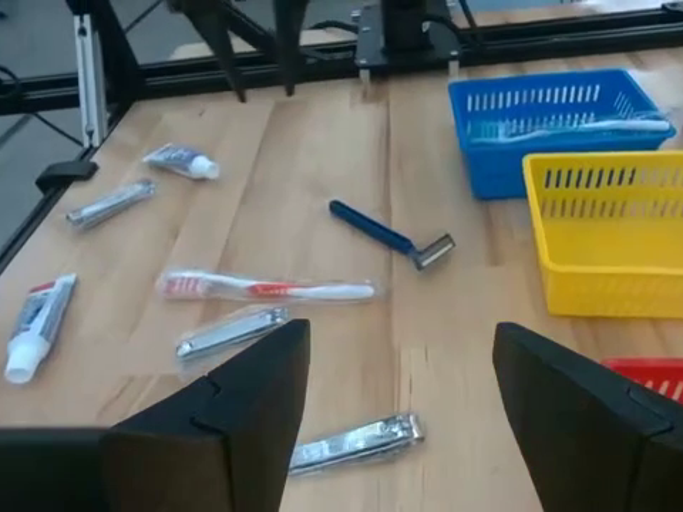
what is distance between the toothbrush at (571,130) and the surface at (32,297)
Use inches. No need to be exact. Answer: around 17 in
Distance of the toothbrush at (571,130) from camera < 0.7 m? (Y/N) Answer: Y
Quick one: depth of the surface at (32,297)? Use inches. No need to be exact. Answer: around 14 in
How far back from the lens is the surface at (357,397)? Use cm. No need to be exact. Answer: around 27 cm
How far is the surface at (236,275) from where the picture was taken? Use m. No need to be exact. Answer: around 0.36 m
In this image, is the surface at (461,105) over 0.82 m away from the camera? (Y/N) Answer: N
